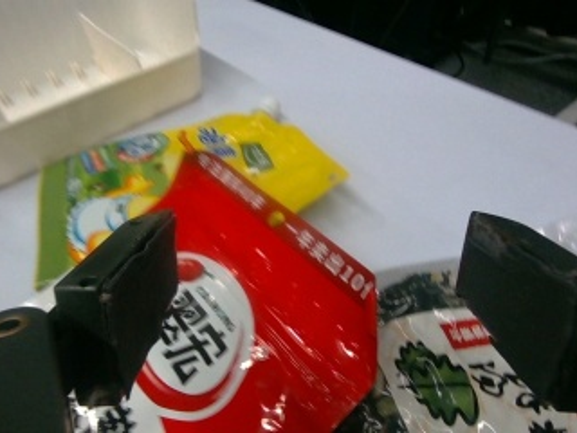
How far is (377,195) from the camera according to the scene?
284 mm

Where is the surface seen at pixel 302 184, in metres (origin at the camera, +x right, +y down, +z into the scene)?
(0.009, -0.021, 0.266)

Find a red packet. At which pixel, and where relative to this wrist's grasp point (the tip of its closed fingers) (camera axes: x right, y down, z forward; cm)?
(258,298), offset (-1.9, 2.7, 5.6)

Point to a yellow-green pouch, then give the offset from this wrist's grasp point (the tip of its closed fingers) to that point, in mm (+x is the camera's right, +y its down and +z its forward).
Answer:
(141, 166), offset (-112, -44, 166)

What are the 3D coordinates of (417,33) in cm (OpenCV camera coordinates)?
(47.5, -67.5, 145.1)

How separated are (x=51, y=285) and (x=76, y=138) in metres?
0.14

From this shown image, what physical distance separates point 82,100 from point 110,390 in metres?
0.29

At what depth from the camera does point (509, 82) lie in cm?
156.6

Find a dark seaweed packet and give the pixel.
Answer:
(439,374)

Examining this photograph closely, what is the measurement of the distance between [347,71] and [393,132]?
0.11 m

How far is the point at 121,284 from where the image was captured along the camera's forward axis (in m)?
0.07

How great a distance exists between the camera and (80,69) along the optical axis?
0.41 meters

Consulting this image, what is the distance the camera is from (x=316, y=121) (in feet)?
1.15

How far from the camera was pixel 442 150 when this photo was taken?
0.32 m

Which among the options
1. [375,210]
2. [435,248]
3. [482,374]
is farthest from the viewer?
[375,210]

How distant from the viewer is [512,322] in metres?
0.08

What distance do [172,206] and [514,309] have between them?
0.579ft

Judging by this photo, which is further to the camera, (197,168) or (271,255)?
(197,168)

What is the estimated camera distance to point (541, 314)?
73mm

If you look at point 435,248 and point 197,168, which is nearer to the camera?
point 197,168

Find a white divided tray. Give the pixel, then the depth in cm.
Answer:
(51, 62), 38.4 cm
